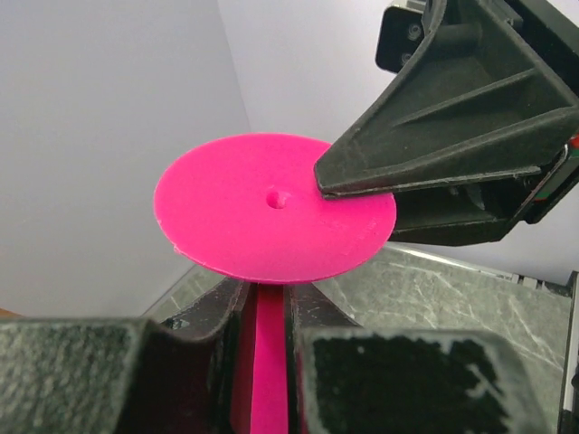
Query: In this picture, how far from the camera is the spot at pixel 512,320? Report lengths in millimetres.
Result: Around 585 millimetres.
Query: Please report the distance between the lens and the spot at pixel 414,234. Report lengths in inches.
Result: Around 5.6 inches.
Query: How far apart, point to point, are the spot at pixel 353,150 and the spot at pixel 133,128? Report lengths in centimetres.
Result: Around 64.6 centimetres.
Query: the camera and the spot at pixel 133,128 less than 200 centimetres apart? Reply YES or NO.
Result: YES.
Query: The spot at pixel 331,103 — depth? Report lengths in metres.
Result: Around 0.717 metres.
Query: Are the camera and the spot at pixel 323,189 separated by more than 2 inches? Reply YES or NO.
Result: YES.
